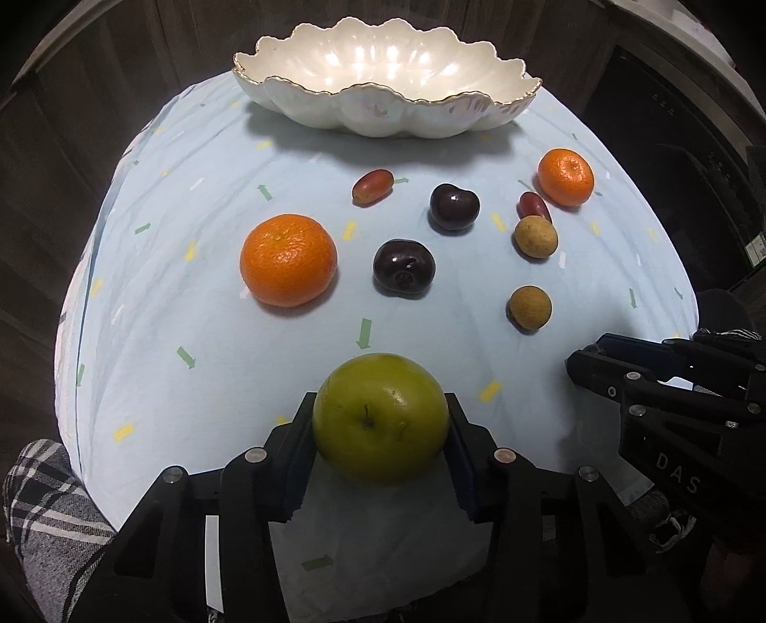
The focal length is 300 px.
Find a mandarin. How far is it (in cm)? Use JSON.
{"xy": [288, 260], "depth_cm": 12.0}
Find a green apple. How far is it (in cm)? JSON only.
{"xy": [381, 414], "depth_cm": 8.7}
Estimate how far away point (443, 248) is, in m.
0.163
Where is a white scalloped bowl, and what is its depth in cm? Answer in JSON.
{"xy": [392, 78], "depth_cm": 25.0}
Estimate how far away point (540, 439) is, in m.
0.122
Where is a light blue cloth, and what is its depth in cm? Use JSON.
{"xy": [174, 368], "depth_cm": 12.6}
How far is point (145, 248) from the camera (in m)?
0.151
